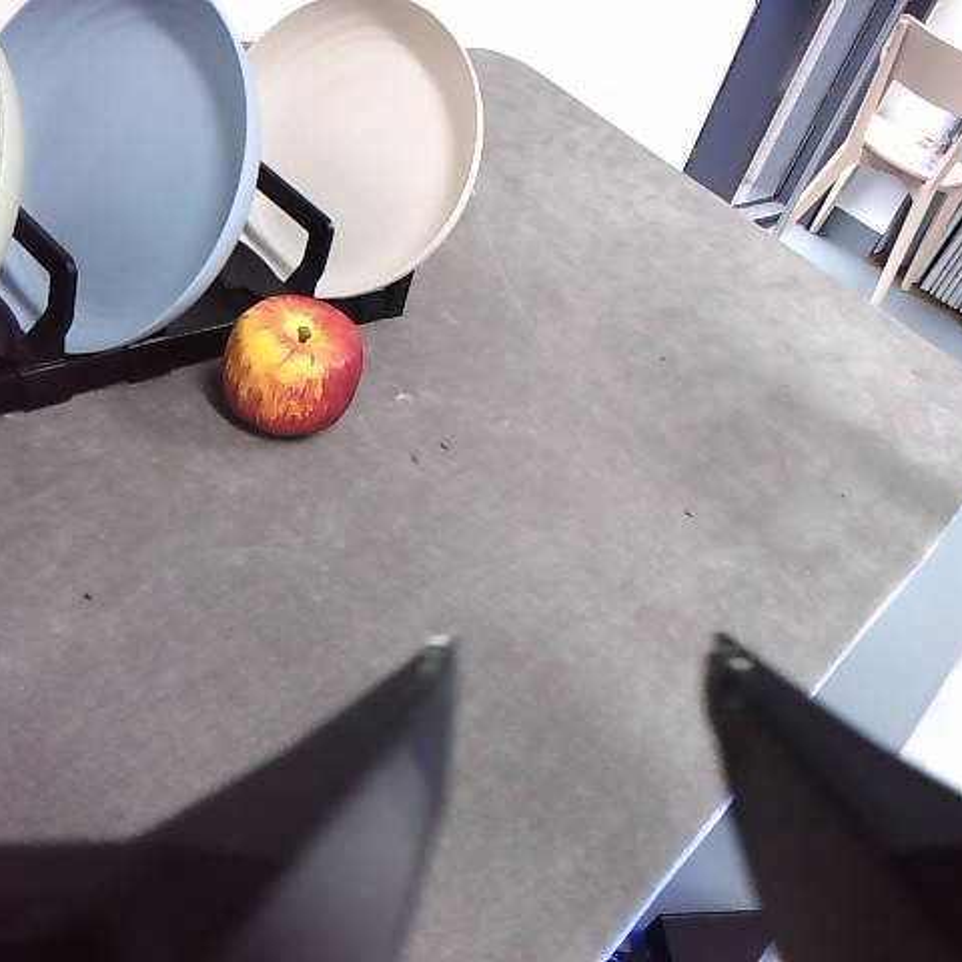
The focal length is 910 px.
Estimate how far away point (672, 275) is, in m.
0.856
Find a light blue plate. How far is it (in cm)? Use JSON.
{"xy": [143, 141], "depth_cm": 47.4}
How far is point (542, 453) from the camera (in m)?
0.588
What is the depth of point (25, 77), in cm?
49.6
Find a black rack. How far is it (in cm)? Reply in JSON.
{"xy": [1, 369], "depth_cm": 44.6}
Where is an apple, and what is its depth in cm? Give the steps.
Location: (295, 351)
Opposite edges: (270, 431), (314, 300)
Apparent size = √((314 - 270)² + (431 - 300)²) = 138 px
Real size ≈ 7.5 cm
Depth = focal length × real size / apparent size = 910 × 7.5 / 138 = 49.5 cm
